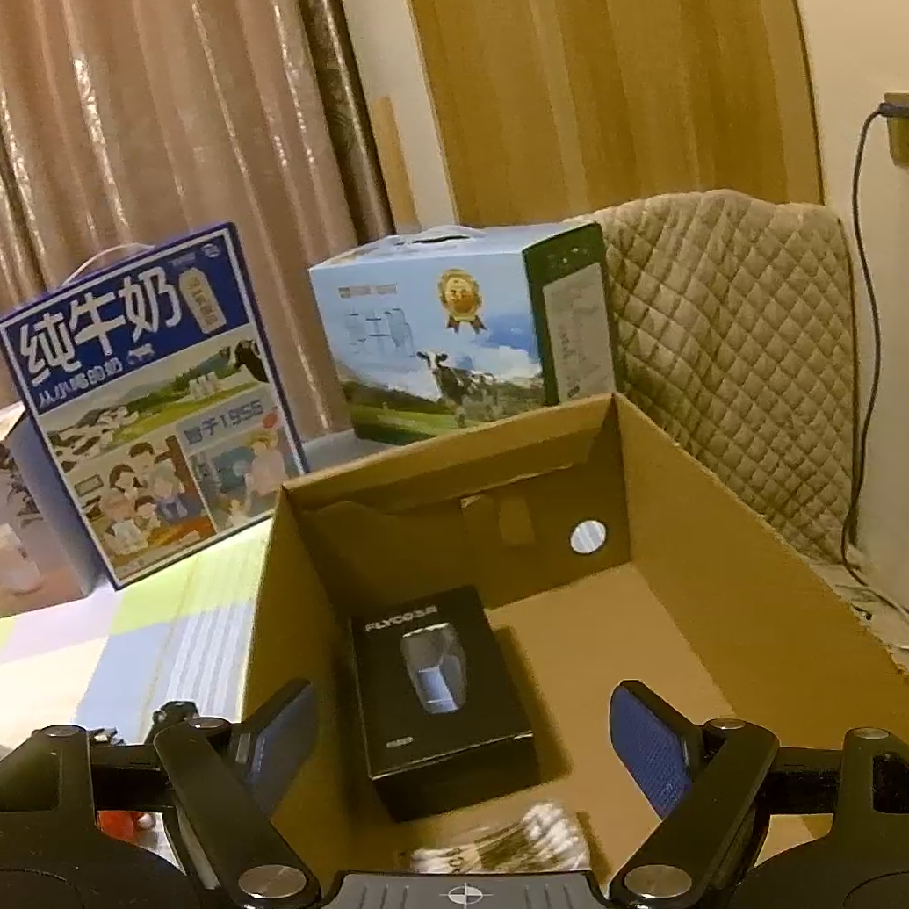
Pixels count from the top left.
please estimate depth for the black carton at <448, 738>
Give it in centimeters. 30.0 cm
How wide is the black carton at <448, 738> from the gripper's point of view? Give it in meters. 0.078 m
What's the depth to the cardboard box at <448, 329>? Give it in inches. 21.7 in
